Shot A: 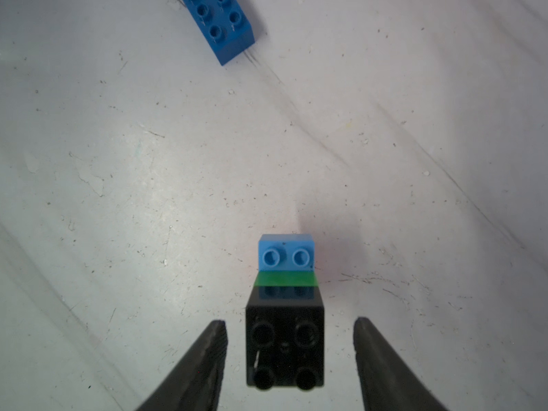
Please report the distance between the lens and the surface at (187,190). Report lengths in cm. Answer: ~19.1 cm.
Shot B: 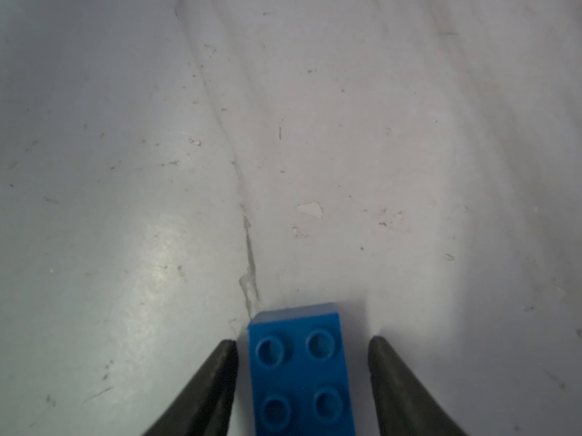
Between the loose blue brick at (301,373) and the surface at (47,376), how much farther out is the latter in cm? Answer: ~2.1 cm.
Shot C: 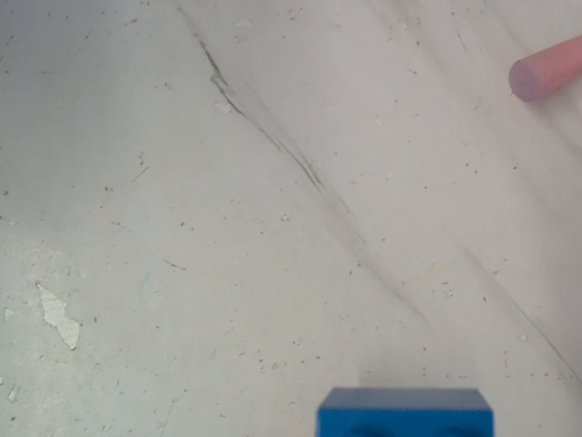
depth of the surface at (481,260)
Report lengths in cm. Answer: ~28.6 cm.
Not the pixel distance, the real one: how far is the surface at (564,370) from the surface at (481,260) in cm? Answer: ~8.4 cm.
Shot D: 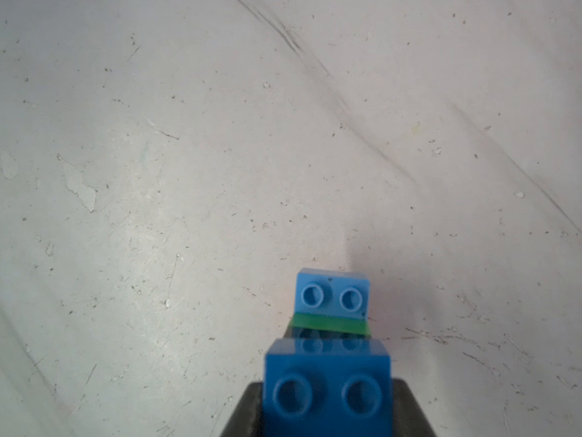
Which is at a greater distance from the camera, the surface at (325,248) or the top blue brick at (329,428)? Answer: The surface at (325,248).
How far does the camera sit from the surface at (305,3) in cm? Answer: ~20.8 cm.
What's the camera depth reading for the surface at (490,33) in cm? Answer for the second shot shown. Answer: ~11.5 cm.
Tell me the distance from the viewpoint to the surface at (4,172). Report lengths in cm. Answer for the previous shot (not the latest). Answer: ~31.3 cm.
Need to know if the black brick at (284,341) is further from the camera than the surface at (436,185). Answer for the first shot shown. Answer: No.
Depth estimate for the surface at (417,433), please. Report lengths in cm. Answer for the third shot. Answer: ~7.7 cm.
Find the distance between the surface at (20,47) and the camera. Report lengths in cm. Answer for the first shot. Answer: ~19.2 cm.
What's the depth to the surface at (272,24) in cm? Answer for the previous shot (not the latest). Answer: ~32.1 cm.
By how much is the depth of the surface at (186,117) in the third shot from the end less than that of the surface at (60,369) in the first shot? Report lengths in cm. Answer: 9.1 cm.
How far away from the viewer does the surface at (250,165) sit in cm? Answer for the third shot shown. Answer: ~30.6 cm.
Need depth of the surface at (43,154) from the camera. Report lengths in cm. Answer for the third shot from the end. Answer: ~11.8 cm.
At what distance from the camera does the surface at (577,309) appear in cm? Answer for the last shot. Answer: ~18.1 cm.
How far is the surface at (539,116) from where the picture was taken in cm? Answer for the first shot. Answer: ~16.9 cm.
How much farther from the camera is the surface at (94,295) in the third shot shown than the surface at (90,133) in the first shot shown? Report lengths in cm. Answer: 10.6 cm.
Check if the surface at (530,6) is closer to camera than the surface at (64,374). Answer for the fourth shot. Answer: Yes.
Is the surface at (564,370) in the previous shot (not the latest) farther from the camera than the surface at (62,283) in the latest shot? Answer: Yes.
